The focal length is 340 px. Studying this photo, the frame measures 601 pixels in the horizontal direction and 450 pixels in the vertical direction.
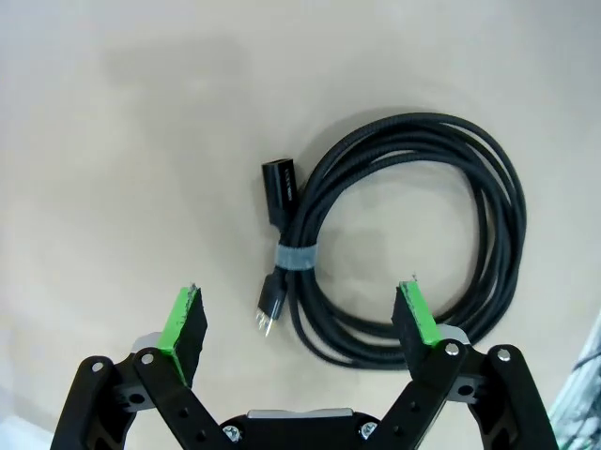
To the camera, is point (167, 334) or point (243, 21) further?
point (243, 21)

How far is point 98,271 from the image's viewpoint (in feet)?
0.627

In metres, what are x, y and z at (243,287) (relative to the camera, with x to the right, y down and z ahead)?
(-0.031, 0.032, 0.188)

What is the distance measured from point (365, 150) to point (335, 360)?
0.395 feet

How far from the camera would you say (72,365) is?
21.4 centimetres

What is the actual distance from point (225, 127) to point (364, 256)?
0.327ft

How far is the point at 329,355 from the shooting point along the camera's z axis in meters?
0.195

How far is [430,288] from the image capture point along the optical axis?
183 mm

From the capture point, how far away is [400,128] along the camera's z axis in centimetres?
15.4

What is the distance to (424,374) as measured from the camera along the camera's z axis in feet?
0.286

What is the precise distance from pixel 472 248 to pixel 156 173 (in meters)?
0.182

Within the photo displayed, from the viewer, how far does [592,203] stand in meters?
0.165

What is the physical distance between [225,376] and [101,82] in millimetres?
198

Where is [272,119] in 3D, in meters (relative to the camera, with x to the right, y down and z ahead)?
(-0.013, -0.056, 0.165)

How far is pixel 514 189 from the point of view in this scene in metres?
0.159

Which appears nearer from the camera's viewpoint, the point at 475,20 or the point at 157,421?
the point at 475,20

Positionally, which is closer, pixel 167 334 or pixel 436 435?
pixel 167 334
